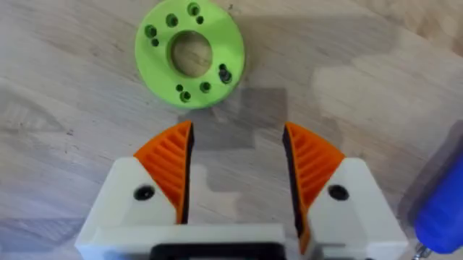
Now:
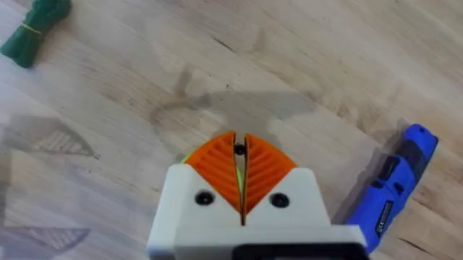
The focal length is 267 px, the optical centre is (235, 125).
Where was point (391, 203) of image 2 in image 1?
out of view
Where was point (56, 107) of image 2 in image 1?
[0, 70]
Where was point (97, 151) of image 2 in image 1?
[67, 125]
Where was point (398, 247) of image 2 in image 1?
out of view
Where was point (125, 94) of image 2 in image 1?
[84, 40]
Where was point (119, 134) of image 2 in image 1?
[89, 100]
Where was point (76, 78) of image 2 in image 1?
[12, 25]
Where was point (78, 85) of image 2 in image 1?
[18, 35]
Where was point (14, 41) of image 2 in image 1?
out of view
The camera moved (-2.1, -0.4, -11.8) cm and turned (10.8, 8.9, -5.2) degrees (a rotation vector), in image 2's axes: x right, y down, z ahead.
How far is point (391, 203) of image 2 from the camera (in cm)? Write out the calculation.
Match in image 1: out of view, so can't triangulate
Depth ≈ 36.1 cm
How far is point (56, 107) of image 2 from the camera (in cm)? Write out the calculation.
Match in image 1: (0, 70)
Lens distortion: small
Without the rotation = (0, 70) rotated by (-10.8, -8.9, 5.2) degrees = (-71, 91)
Shift in x = -71 - 56 = -127 px
Pixels from centre = -71 - 235 = -306 px
Depth = (focal length × move right - pixels from centre × move ahead) / shift = (267 × (-2.1) - (-306) × (-11.8)) / (-127) = (-560.7 - 3610.8) / (-127) = -4171.5 / (-127) = 32.8 cm
